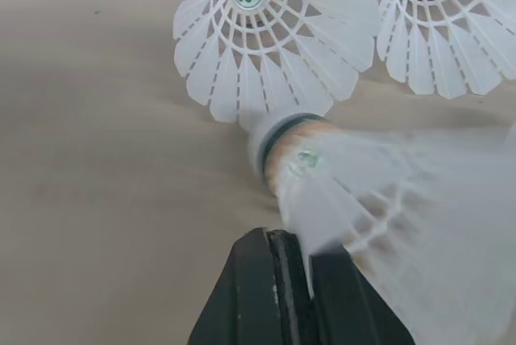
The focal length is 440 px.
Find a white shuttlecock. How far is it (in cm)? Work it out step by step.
Location: (278, 24)
Opposite edges: (174, 29), (378, 29)
Size in pixels = 378 - 174 = 204 px
Actual size ≈ 7.1 cm
Depth = focal length * actual size / size in pixels = 440 * 7.1 / 204 = 15.3 cm
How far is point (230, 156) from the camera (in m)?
0.14
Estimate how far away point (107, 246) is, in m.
0.12
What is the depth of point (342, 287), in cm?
6.8
